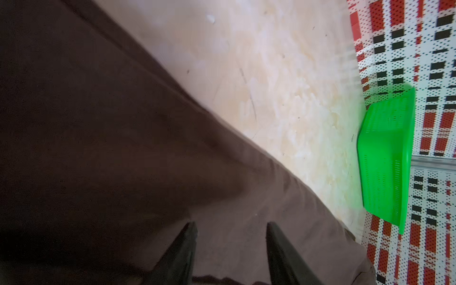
Measured from the fingertips, the brown cloth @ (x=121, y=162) is 2.8in away.
